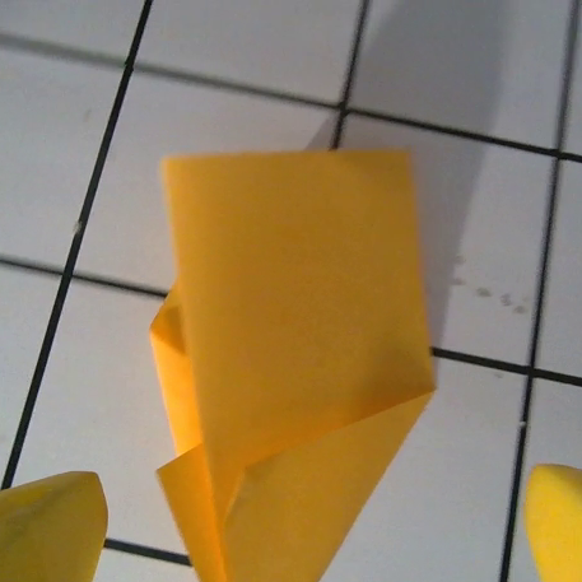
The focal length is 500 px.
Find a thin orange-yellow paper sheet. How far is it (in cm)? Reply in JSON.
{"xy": [292, 336], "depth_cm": 17.9}
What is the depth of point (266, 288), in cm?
17.4
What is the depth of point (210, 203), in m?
0.164
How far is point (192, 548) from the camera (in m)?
0.174
